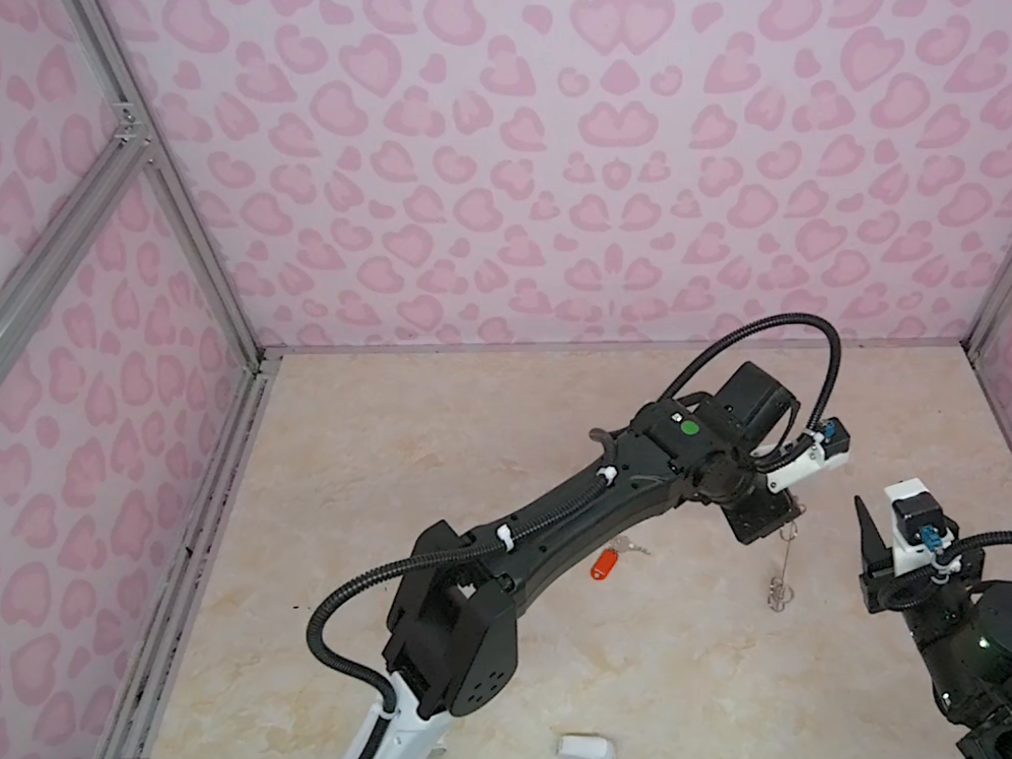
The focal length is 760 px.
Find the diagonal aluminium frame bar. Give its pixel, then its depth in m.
(102, 185), 0.855 m
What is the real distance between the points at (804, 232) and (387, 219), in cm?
60.0
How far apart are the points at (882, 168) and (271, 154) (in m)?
0.811
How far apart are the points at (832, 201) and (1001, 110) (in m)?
0.223
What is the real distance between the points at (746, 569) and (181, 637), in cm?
71.5
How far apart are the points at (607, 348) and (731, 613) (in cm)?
46.8
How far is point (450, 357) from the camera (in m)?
1.229
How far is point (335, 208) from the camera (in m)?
1.062
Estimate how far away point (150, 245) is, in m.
0.999
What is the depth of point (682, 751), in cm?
83.9
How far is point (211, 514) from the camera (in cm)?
107.0
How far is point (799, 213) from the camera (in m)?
1.073
